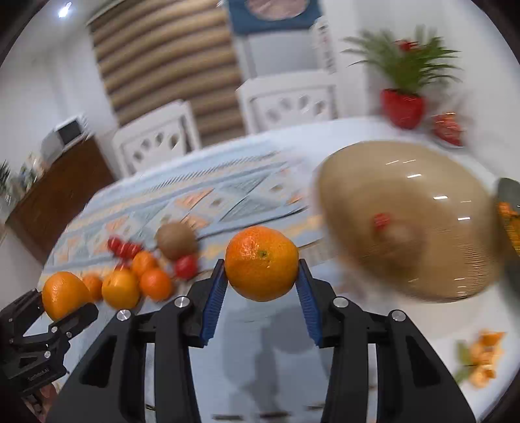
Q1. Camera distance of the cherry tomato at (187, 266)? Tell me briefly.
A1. Around 21.9 cm.

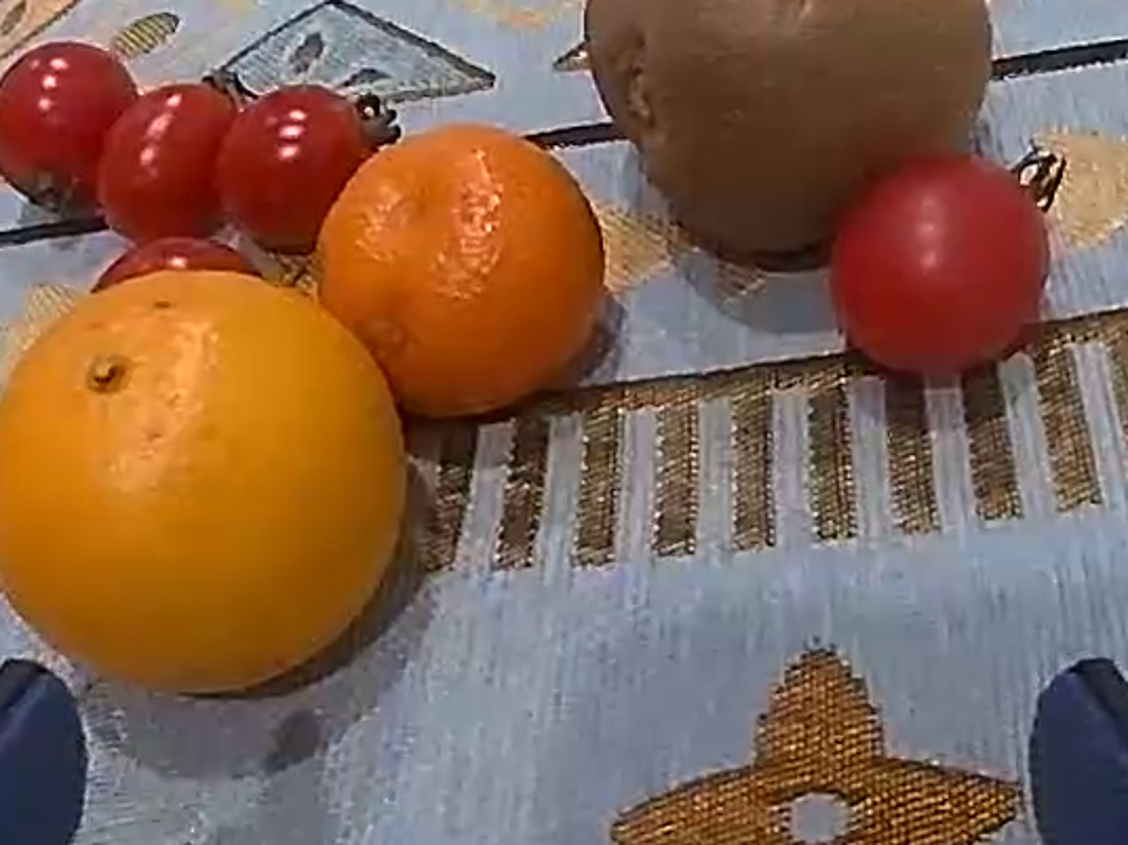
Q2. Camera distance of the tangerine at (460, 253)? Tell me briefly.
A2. Around 17.3 cm.

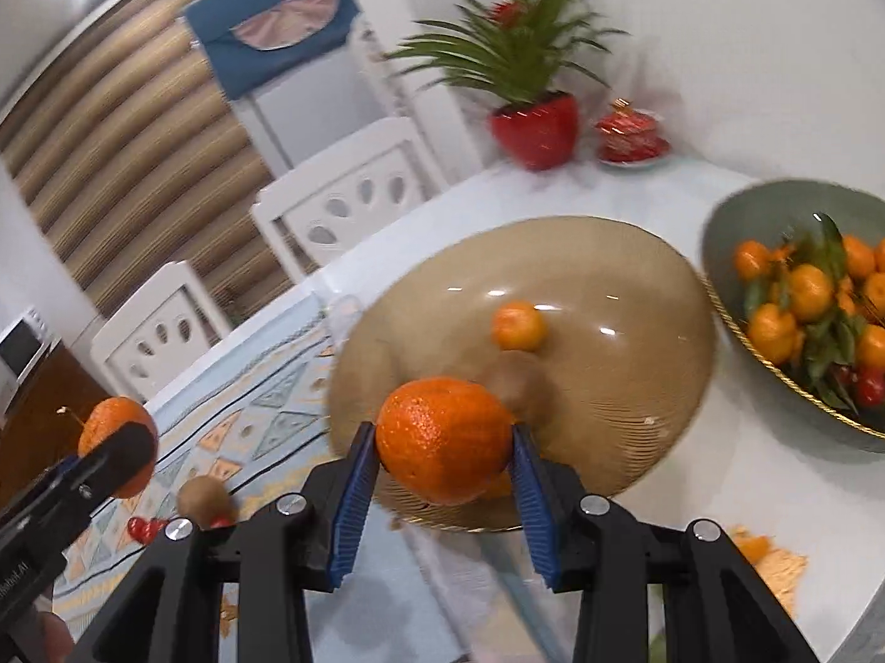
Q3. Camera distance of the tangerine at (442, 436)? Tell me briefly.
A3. Around 10.5 cm.

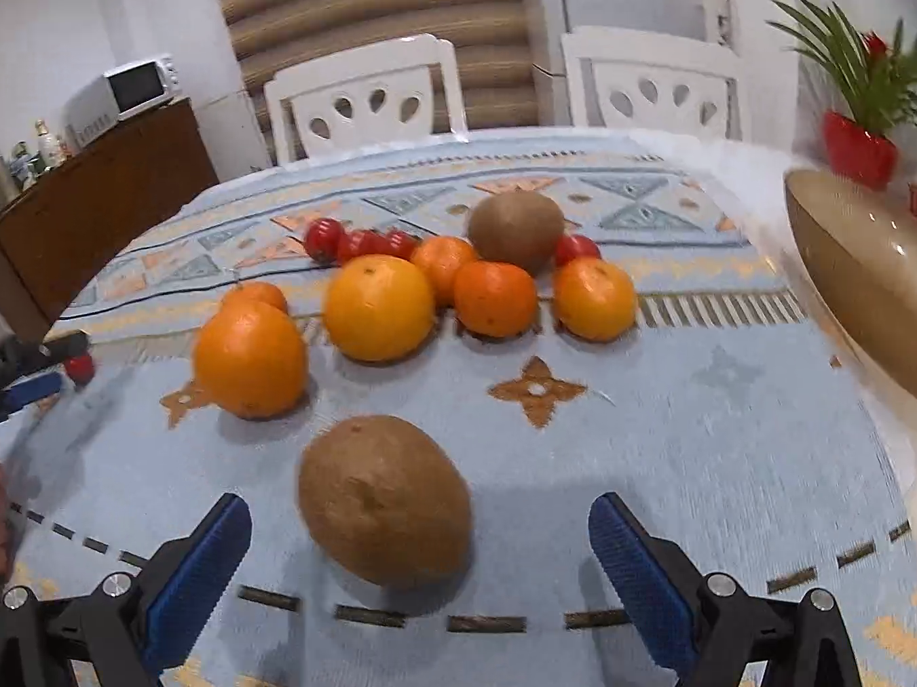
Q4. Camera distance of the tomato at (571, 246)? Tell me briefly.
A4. Around 21.5 cm.

